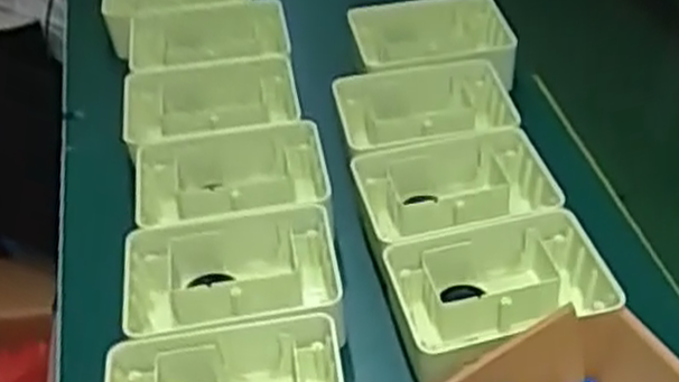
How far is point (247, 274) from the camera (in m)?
0.579
